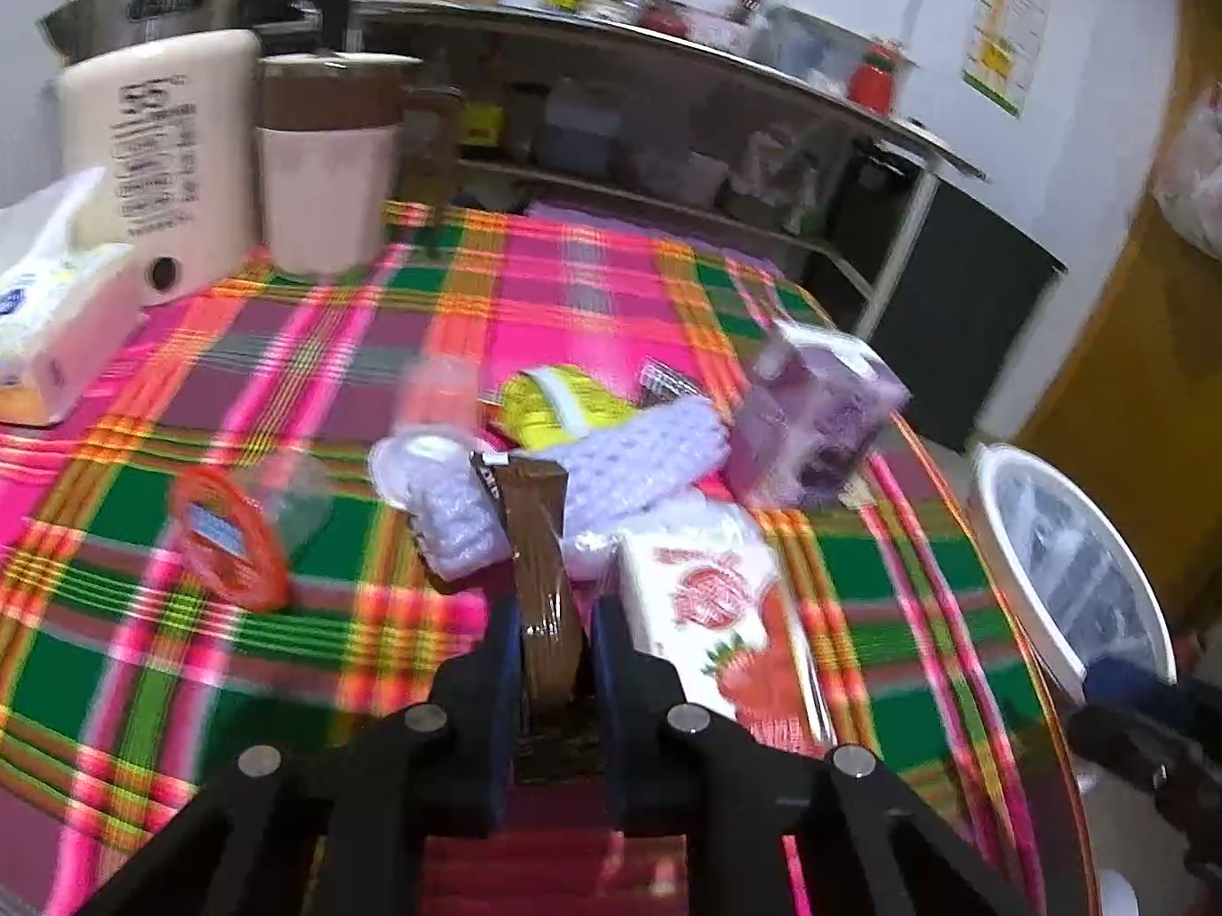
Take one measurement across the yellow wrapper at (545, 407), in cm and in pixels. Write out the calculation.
True size: about 4.4 cm
Endpoints: (498, 420), (609, 390)
Apparent size = sqrt((609 - 498)^2 + (420 - 390)^2) = 115 px
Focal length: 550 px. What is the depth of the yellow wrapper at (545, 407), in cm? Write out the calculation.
Depth = focal length * true size / apparent size = 550 * 4.4 / 115 = 21.0 cm
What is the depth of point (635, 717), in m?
0.08
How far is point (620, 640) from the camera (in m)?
0.10
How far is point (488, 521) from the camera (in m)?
0.15
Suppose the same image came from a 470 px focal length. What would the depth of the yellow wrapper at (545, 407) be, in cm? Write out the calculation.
Depth = focal length * true size / apparent size = 470 * 4.4 / 115 = 18.0 cm
